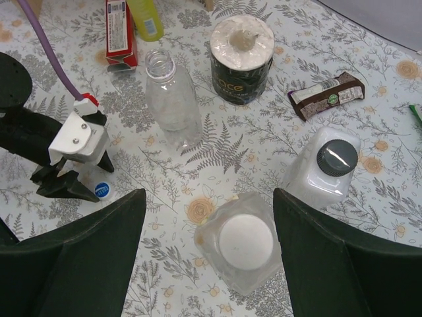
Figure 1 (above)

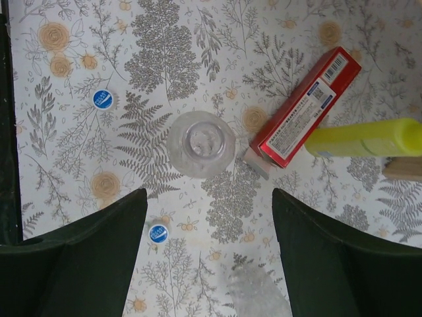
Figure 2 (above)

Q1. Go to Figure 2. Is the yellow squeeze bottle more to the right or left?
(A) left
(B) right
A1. (B) right

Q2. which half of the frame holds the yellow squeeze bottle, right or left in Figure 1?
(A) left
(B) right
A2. (A) left

